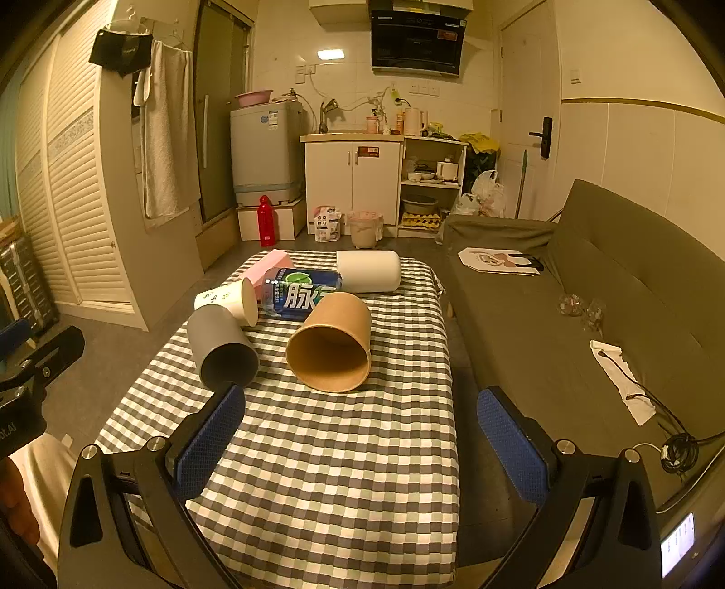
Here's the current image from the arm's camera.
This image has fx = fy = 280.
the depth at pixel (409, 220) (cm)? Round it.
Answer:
208
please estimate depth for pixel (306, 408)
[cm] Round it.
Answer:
27
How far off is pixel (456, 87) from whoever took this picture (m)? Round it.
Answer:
1.71
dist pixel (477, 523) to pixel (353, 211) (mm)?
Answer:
2007
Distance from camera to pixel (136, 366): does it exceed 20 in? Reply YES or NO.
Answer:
YES
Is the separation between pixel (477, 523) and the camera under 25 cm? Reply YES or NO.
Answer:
NO
